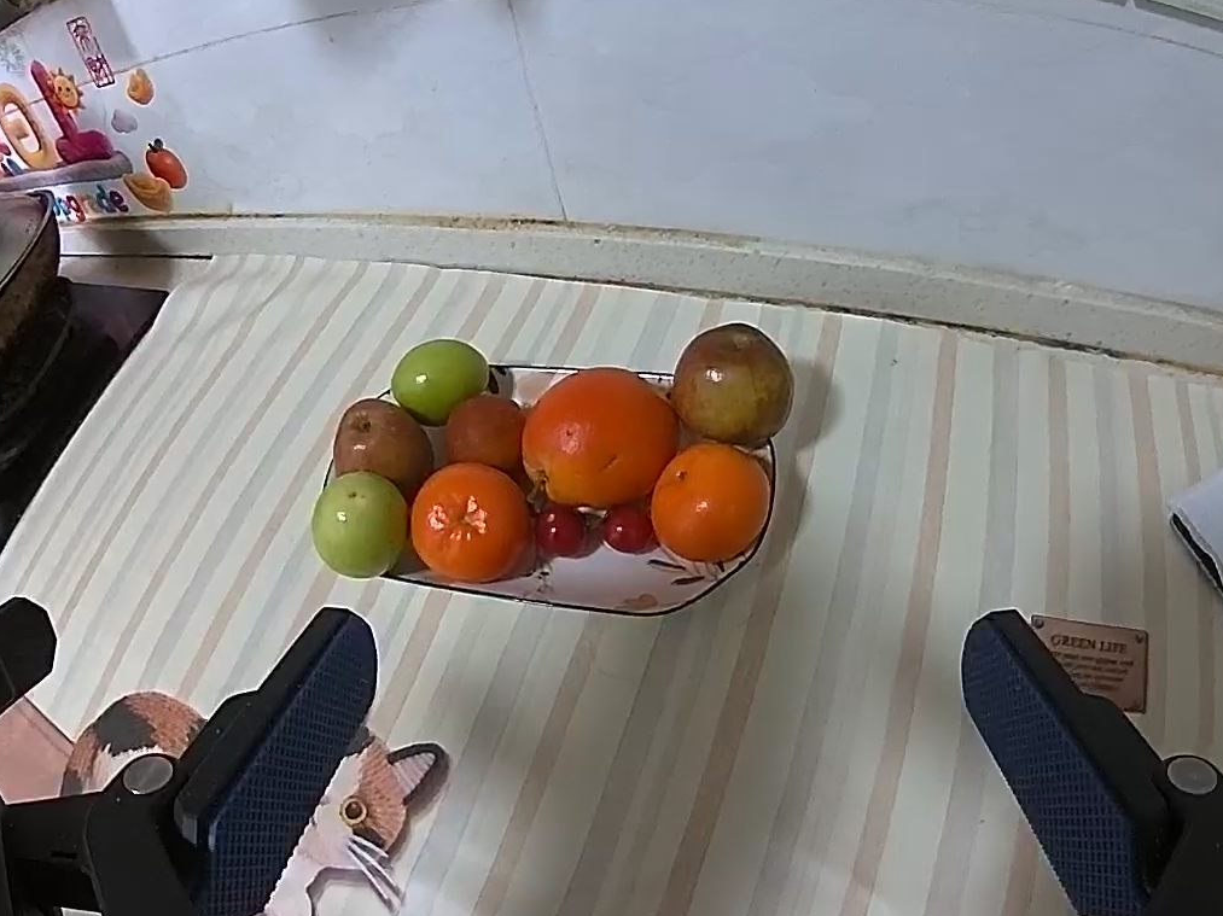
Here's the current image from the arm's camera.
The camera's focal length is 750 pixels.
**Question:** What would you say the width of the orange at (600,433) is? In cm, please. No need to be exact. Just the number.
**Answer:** 8

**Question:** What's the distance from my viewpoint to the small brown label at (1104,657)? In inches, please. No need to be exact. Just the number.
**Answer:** 13

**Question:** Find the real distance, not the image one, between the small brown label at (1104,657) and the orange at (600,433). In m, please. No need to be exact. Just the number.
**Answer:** 0.30

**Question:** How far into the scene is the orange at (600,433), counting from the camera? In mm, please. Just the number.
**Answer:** 384

